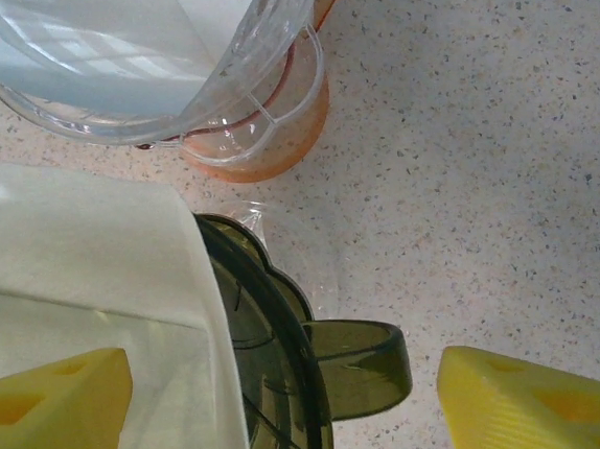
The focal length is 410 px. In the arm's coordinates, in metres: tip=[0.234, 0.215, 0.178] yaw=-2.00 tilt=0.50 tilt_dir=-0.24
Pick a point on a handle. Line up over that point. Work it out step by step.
Handle: pixel (363, 357)
Going straight down, the gripper lands at: (310, 279)
Error right in the image ≈ 0.017 m
Error up in the image ≈ 0.006 m (as if seen from straight overhead; perspective puts the point's pixel below the landing spot)
Image right, in the arm's axes = (cos(yaw), sin(yaw)) = (cos(-2.00), sin(-2.00)) = (-0.416, -0.909)
Image up, in the arm's axes = (-sin(yaw), cos(yaw)) = (0.909, -0.416)
Move = error right × image right + error up × image up = 0.017 × (-0.416, -0.909) + 0.006 × (0.909, -0.416) = (-0.002, -0.018) m
Target = tip + move = (0.234, 0.215) + (-0.002, -0.018) = (0.232, 0.197) m
Length of the move = √((-0.002)² + (-0.018)²) = 0.018 m
Already lined up (within 0.02 m)? 0.018 < 0.02, so yes
